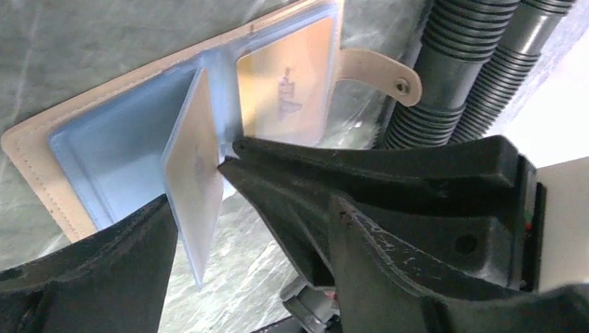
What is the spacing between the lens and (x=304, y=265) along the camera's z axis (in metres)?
0.204

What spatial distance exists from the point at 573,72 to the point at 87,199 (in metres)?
0.899

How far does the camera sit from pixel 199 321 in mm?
327

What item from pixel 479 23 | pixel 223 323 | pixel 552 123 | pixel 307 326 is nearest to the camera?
pixel 479 23

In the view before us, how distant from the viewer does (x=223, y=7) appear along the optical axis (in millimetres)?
154

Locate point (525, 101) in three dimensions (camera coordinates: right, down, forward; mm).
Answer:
(434, -123, 778)

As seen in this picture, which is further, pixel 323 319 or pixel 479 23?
pixel 323 319

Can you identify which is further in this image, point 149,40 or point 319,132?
point 319,132

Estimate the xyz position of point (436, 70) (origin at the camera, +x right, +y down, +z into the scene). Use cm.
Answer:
(9.4, -6.4, 27.1)

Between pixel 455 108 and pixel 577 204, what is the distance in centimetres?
15.1

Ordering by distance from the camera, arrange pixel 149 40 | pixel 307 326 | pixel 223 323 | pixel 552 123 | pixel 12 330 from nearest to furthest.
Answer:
pixel 12 330
pixel 149 40
pixel 223 323
pixel 307 326
pixel 552 123

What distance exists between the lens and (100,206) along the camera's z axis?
0.561 ft

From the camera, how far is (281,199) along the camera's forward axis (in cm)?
18.3

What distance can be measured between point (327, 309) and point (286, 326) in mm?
120

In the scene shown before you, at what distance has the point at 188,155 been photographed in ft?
0.497

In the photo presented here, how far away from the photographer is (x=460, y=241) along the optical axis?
145 millimetres

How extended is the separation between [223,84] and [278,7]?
4.1 centimetres

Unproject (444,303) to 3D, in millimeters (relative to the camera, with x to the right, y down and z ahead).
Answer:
(20, 18, 54)

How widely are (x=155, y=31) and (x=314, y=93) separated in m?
0.108

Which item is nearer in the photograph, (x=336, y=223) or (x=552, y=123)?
(x=336, y=223)

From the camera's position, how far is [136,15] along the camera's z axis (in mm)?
131

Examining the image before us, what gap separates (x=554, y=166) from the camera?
0.168m
